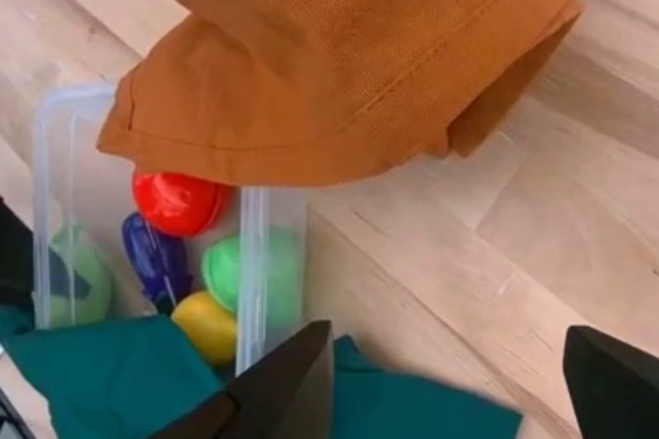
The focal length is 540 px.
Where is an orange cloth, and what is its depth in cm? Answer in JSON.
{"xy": [348, 62], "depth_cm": 10.4}
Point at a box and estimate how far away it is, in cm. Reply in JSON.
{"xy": [83, 178], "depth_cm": 33.4}
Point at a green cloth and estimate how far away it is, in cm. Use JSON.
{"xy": [120, 373], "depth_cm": 28.3}
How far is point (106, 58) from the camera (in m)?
0.38
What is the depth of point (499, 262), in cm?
26.4
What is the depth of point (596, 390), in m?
0.09
